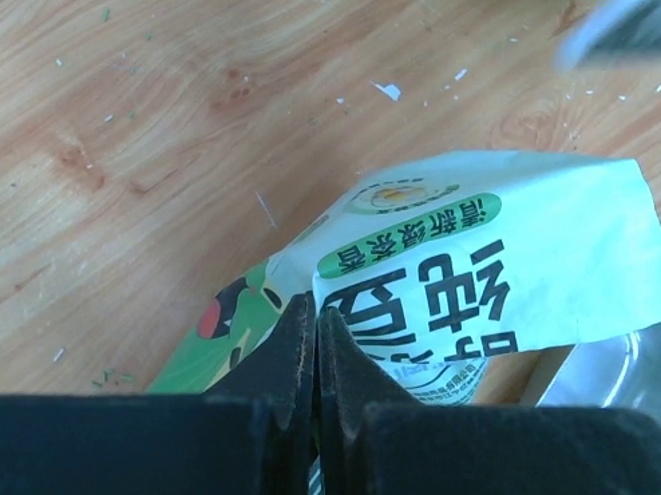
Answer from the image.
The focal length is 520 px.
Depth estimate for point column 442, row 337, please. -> 6 inches
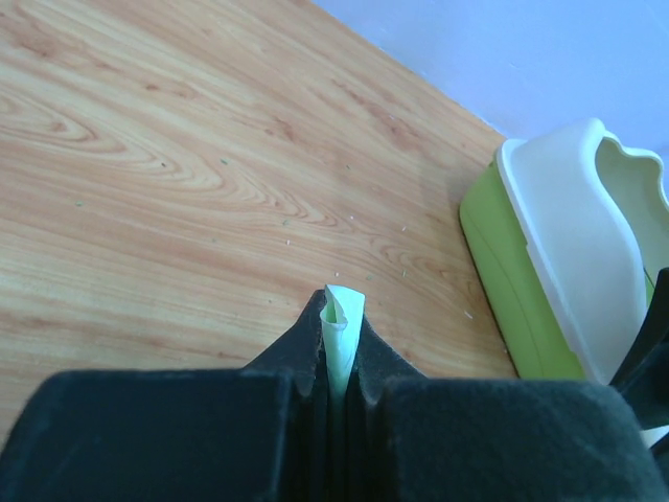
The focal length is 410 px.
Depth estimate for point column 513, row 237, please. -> 15 inches
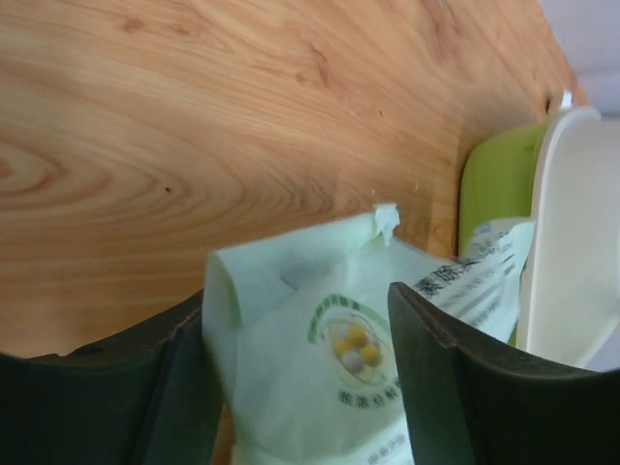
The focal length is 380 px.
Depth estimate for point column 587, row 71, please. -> 26 inches
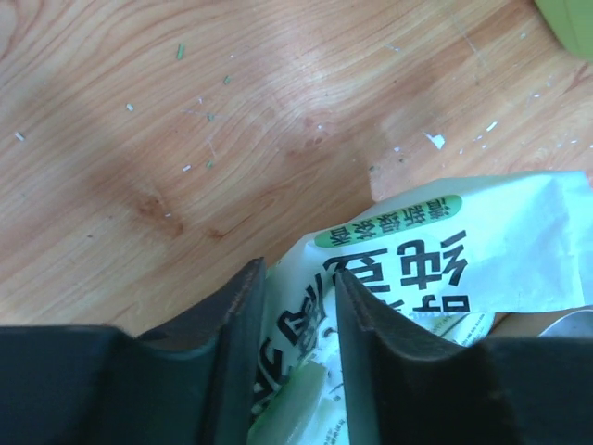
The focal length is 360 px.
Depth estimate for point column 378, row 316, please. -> 4 inches
